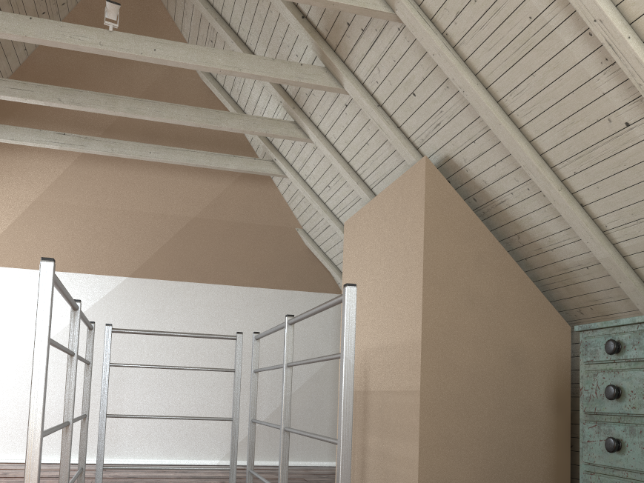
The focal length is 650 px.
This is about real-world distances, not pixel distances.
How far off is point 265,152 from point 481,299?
6.57 feet

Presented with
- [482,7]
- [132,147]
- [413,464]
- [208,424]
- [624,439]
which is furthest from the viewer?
[208,424]

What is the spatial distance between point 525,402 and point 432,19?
1.56 m

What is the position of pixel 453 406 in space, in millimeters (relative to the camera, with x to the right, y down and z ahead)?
(549, 681, 2646)

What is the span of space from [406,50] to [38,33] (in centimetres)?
145

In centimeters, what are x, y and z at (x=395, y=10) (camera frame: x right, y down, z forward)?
(26, -81, 247)

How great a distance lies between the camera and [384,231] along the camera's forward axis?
10.7 feet

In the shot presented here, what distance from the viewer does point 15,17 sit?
8.91ft

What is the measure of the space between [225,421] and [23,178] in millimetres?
2074

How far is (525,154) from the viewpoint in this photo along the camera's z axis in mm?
2432

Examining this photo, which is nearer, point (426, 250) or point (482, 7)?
point (482, 7)

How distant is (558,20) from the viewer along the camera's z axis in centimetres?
204

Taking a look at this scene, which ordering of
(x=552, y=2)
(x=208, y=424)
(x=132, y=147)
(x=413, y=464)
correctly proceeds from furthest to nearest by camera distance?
(x=208, y=424) → (x=132, y=147) → (x=413, y=464) → (x=552, y=2)

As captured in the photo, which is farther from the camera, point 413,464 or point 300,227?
point 300,227

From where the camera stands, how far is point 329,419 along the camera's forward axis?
4.72 m

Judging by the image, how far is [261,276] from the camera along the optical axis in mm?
4774

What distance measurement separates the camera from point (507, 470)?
2.65 metres

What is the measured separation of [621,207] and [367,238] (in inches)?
55.8

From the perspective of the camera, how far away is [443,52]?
7.94ft

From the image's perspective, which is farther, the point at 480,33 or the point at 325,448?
the point at 325,448

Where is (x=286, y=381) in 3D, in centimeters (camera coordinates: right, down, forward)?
(-14, 55, 250)

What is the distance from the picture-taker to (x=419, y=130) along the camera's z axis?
114 inches

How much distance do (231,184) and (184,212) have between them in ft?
1.24
